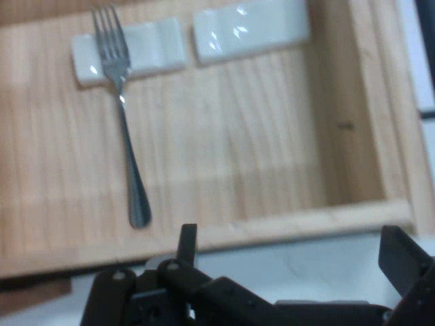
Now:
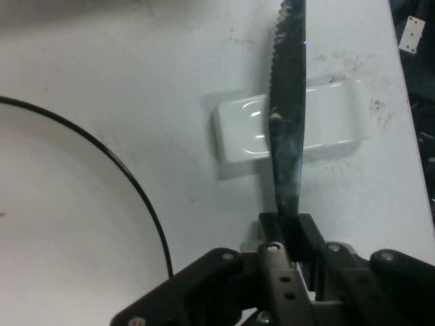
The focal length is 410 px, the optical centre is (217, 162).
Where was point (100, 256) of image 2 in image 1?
out of view
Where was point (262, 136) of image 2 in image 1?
out of view
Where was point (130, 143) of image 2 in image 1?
out of view
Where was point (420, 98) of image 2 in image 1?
out of view
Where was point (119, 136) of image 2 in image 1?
out of view
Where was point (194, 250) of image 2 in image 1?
out of view
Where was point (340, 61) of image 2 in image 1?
out of view
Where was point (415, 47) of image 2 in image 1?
out of view
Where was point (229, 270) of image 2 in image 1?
moved
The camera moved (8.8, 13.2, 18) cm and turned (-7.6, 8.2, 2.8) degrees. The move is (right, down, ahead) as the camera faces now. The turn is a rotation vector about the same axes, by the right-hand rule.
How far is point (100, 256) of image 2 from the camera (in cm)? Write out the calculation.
In image 1: out of view, so can't triangulate
Estimated depth ≈ 19.7 cm
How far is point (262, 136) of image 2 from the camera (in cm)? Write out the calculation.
In image 1: out of view, so can't triangulate
Estimated depth ≈ 18.8 cm
